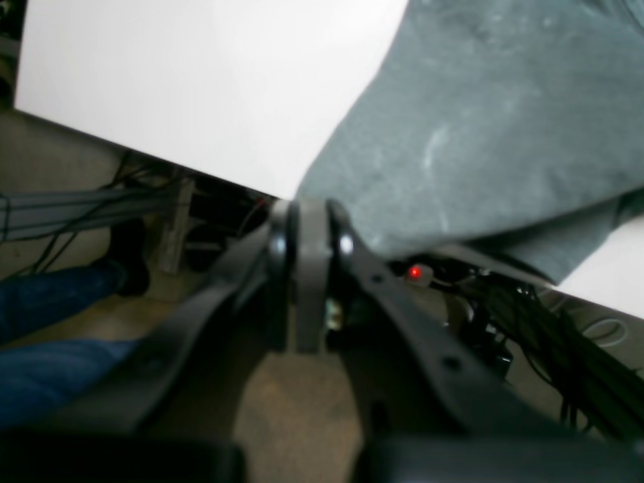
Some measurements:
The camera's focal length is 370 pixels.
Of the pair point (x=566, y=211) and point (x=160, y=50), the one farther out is point (x=160, y=50).
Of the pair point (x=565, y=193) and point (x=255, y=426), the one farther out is point (x=255, y=426).
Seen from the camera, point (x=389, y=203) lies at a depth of 0.173 meters.
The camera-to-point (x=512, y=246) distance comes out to 0.183 meters.
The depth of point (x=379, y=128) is 0.181 meters.
